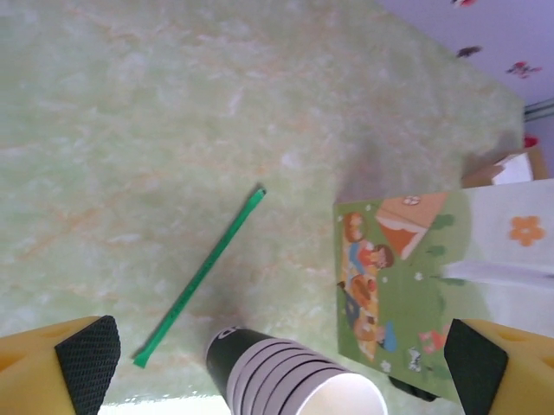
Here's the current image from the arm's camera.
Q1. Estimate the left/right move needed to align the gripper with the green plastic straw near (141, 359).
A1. About 5.5 inches left, I think.

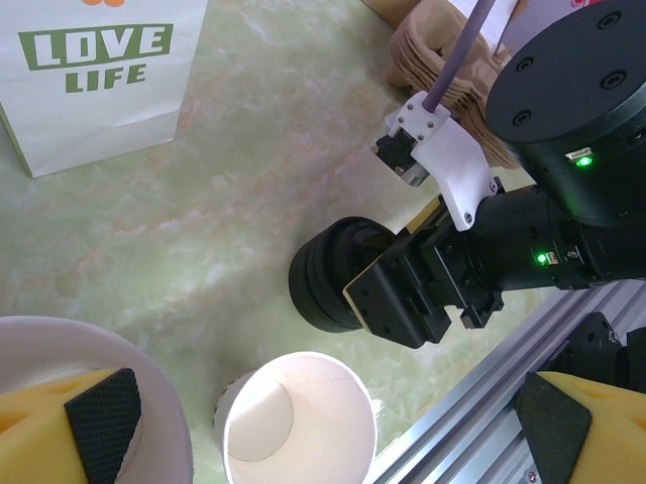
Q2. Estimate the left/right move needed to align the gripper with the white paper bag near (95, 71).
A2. About 5.2 inches left, I think.

